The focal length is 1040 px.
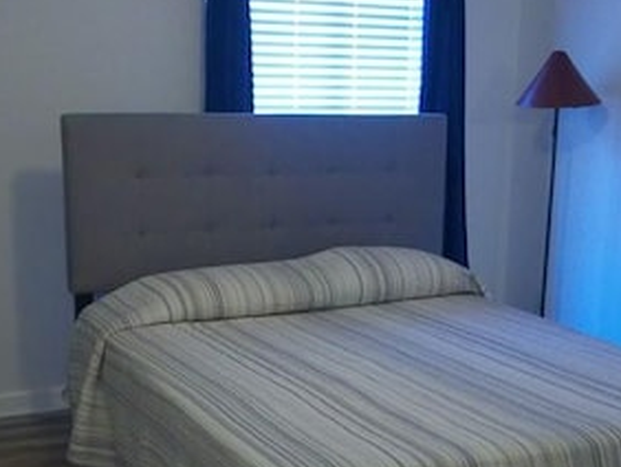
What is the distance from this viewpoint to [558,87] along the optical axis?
4510 millimetres

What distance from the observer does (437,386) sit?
2.93m

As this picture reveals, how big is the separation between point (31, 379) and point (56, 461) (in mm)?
664

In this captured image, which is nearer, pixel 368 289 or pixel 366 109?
pixel 368 289

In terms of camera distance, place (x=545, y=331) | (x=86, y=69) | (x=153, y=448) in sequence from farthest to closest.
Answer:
1. (x=86, y=69)
2. (x=545, y=331)
3. (x=153, y=448)

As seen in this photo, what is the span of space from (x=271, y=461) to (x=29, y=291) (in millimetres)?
2366

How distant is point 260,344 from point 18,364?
1538 mm

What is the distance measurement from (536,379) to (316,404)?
0.68 metres

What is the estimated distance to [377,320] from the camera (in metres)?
3.74

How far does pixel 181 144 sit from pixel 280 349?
1.17 m

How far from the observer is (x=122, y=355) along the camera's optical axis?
336 centimetres

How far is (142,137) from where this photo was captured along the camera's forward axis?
4087 mm

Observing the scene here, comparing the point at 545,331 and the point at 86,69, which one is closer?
the point at 545,331

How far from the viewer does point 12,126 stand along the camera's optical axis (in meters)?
4.32

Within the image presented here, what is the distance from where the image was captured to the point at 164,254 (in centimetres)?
416

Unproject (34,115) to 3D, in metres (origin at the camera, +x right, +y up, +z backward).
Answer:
(-1.12, 0.47, -4.35)

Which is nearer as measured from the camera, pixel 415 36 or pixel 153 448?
pixel 153 448

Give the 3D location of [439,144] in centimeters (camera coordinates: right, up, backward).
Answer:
(57, 39, -466)

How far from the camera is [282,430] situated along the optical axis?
2.55 meters

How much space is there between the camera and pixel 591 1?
476 cm

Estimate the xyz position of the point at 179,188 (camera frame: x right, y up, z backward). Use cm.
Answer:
(-51, 17, -417)

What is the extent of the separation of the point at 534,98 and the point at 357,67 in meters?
0.83

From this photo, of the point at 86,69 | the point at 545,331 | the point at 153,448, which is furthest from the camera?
the point at 86,69
